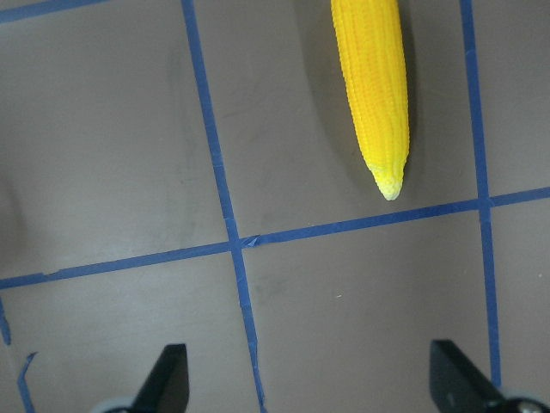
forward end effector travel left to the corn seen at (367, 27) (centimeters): 16.6
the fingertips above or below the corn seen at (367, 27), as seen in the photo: below
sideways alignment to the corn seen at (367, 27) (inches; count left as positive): -2.2
